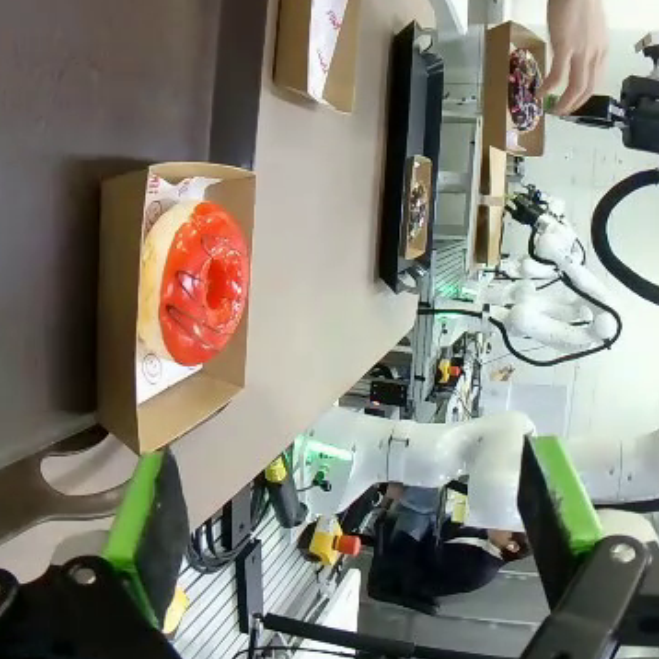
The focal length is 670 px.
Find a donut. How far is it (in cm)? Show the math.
Position in the image: (196, 265)
Opposite edges: (188, 365), (200, 204)
Size in pixels = √((200 − 188)² + (365 − 204)²) = 161 px
Actual size ≈ 8.9 cm
Depth = focal length × actual size ÷ size in pixels = 670 × 8.9 ÷ 161 = 37.0 cm
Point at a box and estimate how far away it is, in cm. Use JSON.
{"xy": [135, 426], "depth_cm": 29.8}
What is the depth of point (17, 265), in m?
0.258
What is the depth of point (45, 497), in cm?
25.6
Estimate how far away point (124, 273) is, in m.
0.295
